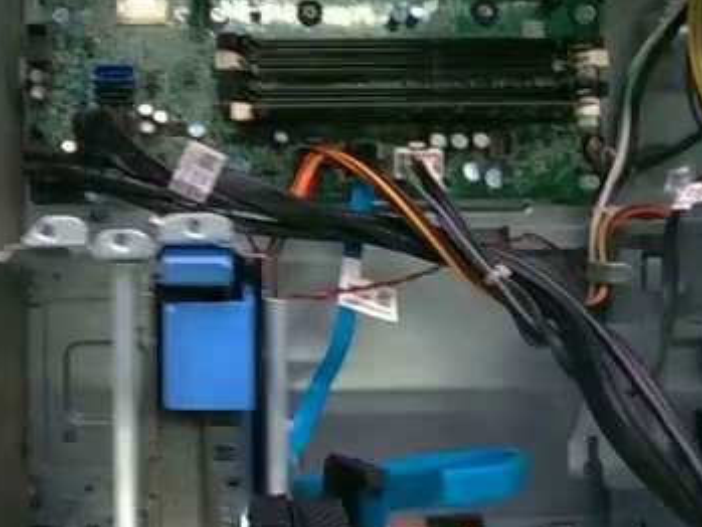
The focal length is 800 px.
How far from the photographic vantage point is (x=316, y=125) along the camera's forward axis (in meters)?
0.33

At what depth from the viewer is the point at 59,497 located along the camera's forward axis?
341mm

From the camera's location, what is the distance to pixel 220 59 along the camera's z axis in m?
0.31

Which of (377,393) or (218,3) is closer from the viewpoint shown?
(218,3)

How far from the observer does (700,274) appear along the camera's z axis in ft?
0.97

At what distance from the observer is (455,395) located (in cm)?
37.0

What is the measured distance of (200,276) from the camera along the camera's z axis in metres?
0.19

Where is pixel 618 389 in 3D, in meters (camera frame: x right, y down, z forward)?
(0.081, 0.038, 0.261)

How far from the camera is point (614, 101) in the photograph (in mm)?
366

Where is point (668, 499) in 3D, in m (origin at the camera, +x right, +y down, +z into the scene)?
(0.092, 0.069, 0.250)

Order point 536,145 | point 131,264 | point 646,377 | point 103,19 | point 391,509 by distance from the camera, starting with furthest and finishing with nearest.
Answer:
point 536,145
point 103,19
point 646,377
point 131,264
point 391,509

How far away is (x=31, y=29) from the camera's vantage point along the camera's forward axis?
0.31 meters

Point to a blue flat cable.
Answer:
(439, 473)

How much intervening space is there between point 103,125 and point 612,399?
19.1cm

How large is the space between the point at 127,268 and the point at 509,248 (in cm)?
20.7

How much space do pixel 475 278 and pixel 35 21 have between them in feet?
0.69

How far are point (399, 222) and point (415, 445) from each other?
4.61 inches

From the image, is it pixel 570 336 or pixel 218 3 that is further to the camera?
pixel 218 3
